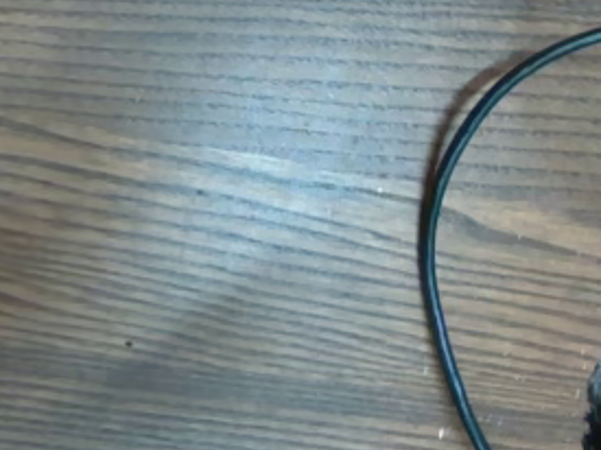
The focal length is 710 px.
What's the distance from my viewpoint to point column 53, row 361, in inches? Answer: approx. 9.0 inches
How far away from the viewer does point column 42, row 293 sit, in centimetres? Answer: approx. 22.6 centimetres
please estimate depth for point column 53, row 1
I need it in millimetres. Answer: approx. 224 millimetres
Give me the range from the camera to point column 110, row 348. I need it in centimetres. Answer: approx. 23.2 centimetres
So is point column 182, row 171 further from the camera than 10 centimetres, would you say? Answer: yes
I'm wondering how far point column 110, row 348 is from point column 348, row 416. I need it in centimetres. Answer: approx. 8.4 centimetres
